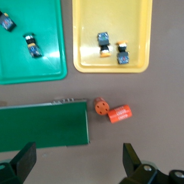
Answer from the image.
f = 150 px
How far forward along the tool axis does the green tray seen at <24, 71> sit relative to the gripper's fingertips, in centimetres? 37.9
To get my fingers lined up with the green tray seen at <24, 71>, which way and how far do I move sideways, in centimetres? left: 22.1
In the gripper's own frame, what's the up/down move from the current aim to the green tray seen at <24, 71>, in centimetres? up: 9.2
